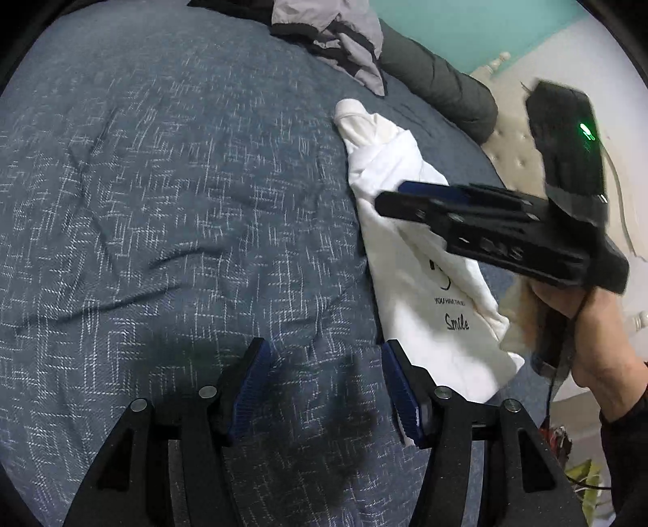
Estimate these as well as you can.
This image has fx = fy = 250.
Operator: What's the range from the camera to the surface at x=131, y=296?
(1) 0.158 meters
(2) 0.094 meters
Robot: 2
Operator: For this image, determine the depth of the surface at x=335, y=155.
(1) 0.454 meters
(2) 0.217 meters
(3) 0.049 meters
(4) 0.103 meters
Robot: 2
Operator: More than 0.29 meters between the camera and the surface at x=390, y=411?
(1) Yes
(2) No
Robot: 2
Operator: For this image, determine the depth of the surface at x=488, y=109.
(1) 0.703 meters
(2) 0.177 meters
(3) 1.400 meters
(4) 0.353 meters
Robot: 1
